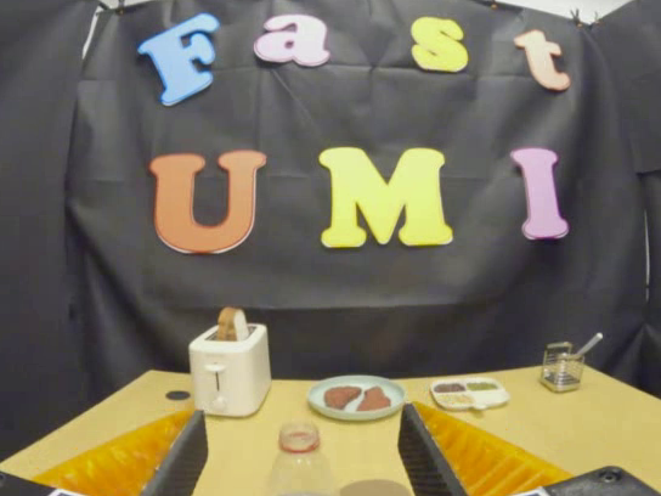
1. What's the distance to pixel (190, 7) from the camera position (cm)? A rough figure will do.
about 115cm
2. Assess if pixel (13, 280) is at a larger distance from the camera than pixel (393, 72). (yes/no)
no
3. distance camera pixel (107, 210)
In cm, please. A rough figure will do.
about 97cm
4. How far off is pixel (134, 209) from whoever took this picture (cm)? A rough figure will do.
about 100cm
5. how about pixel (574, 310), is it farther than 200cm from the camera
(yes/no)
no
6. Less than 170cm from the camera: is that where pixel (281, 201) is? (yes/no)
yes
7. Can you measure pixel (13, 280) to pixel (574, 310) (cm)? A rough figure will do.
about 158cm
